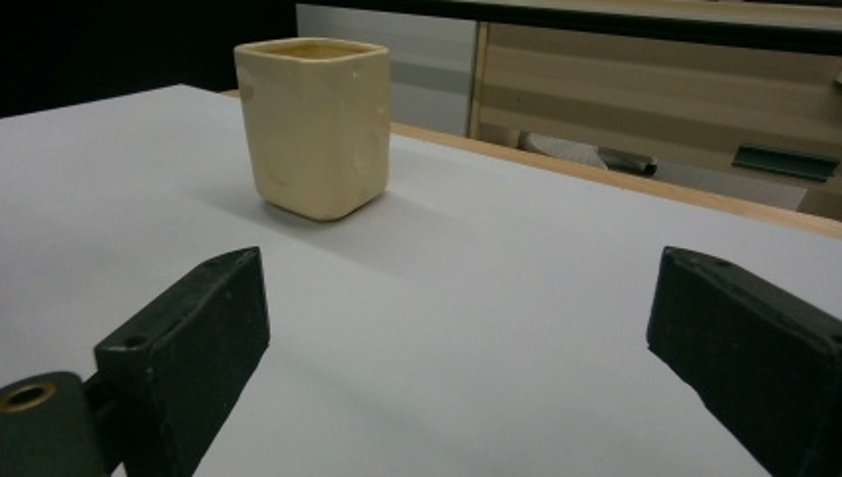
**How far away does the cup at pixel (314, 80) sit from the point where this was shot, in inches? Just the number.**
10

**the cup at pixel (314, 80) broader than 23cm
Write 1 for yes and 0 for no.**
0

